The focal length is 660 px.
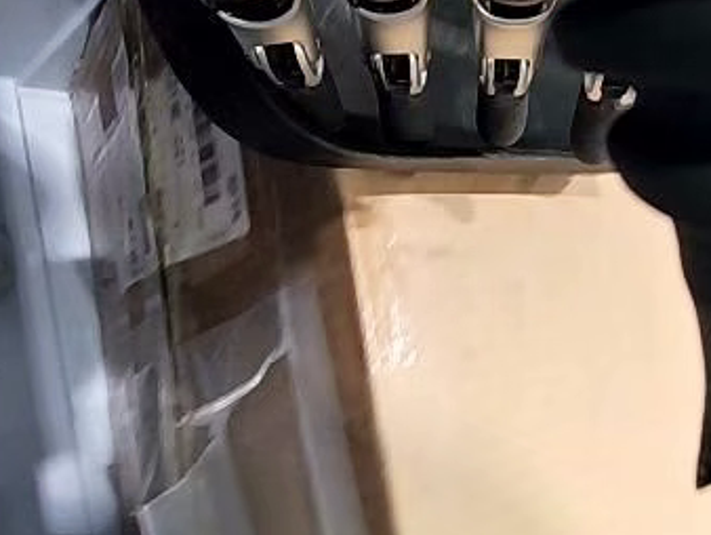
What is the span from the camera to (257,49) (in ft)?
0.438

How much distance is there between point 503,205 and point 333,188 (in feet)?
0.172

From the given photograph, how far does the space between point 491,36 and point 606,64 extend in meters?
0.080

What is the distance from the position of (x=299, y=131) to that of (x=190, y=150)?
0.086 meters

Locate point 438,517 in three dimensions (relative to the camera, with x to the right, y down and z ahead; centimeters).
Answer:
(2.1, 6.3, 16.3)

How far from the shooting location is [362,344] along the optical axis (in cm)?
15.9

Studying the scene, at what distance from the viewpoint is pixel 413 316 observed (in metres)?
0.168

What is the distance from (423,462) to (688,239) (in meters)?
0.113

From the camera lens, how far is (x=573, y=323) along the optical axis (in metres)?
0.200

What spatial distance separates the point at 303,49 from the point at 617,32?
0.292ft

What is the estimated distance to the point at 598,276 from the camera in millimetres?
209

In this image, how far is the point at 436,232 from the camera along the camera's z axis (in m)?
0.174

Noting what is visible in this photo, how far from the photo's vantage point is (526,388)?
18.5 centimetres

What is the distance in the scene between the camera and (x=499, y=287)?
0.184 metres

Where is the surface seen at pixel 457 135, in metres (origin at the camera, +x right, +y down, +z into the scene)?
(0.026, -0.033, 0.163)

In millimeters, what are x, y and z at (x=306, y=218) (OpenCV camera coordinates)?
(-12, -13, 175)

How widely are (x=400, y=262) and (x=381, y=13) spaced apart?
6.1 centimetres

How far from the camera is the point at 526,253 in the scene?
19.1 centimetres
